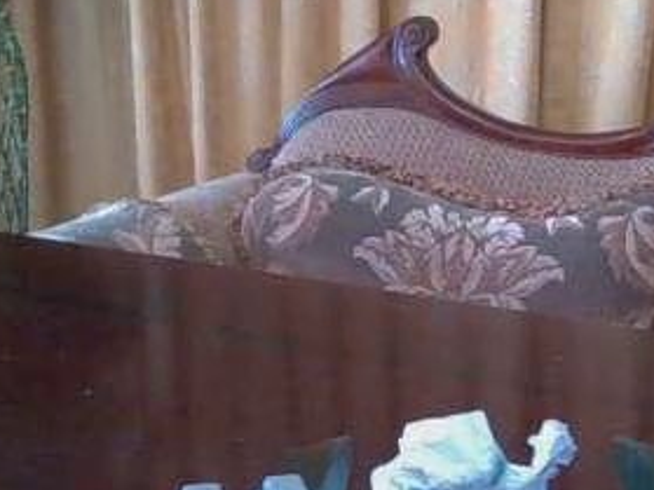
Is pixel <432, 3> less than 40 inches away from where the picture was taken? No.
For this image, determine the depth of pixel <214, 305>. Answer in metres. Approximately 0.378 metres.
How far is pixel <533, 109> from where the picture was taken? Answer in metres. Approximately 2.049 metres.
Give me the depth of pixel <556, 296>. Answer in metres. Approximately 1.288 metres.
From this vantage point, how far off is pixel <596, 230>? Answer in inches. Approximately 51.5 inches.
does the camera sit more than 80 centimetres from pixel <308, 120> Yes.
